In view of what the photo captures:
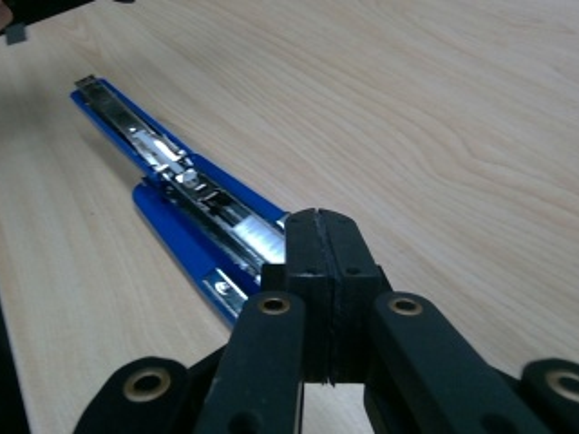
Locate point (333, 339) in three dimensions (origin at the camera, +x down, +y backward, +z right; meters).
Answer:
(0.024, -0.077, 0.009)

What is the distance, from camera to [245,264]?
0.164m

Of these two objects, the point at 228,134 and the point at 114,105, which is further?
the point at 228,134

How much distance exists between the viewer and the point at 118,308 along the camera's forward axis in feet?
0.615

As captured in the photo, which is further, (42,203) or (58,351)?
(42,203)

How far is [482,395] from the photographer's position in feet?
0.166

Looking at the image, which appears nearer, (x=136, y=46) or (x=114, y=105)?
(x=114, y=105)

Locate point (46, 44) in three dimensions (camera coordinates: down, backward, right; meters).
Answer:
(-0.177, -0.396, -0.250)

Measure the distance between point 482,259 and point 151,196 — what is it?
0.563ft

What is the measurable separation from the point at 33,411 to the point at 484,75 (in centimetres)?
32.1

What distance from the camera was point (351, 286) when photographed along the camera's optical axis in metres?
0.075

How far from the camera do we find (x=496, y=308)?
0.166 m

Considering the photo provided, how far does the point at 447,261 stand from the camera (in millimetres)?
183

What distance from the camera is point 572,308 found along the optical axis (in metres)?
0.162

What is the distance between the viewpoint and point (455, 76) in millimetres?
276

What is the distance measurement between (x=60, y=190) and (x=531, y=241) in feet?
0.878

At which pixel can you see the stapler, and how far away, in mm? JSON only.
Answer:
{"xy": [172, 170], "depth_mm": 199}

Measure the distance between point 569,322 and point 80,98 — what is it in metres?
0.289
